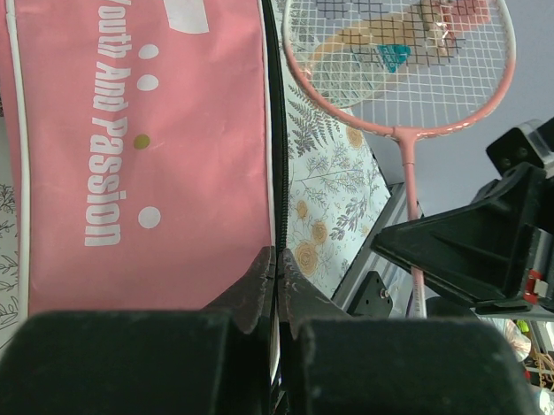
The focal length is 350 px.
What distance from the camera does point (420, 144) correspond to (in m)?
0.569

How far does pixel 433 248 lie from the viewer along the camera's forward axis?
22.1 centimetres

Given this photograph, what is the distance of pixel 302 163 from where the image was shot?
0.415m

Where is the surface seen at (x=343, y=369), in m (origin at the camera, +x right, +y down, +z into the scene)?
(0.006, 0.015, 0.031)

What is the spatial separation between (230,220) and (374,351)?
0.130 m

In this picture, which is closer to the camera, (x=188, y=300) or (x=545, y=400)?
(x=188, y=300)

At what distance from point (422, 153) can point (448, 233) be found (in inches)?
15.35

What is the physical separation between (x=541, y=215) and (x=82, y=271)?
266 mm

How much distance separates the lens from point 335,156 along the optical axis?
1.535 ft

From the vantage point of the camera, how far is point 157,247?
0.499 feet

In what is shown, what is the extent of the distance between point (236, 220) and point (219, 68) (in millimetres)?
88

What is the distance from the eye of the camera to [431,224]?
0.747 ft

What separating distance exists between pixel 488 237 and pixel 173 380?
24.6cm

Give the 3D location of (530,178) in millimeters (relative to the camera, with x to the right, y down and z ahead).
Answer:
(170, -20, 228)

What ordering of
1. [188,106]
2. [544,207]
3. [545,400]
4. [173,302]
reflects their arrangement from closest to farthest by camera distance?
1. [173,302]
2. [188,106]
3. [544,207]
4. [545,400]

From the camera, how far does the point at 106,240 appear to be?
15.1 centimetres

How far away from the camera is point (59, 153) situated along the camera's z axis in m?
0.160

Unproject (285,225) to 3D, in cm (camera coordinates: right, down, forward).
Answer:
(0.4, 0.8, 15.9)

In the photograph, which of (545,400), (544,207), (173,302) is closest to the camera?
(173,302)

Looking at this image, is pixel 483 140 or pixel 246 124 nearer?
pixel 246 124

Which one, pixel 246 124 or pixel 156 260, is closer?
pixel 156 260

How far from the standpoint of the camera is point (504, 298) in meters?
0.202

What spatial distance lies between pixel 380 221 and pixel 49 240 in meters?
0.462
